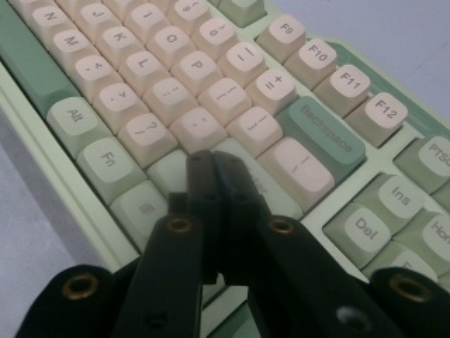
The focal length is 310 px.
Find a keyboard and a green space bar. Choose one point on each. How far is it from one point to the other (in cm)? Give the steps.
Keyboard: at (131, 82), depth ≈ 13.1 cm
Green space bar: at (45, 83), depth ≈ 12.4 cm
Offset in the image plane ≈ 3.4 cm
Depth offset = 13.1 − 12.4 = 0.7 cm
Straight-line distance = √(offset in the image plane² + depth offset²) = √(3.4² + 0.7²) = 3.5 cm
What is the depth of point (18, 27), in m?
0.14
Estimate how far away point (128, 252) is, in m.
0.10
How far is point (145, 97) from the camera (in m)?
0.13
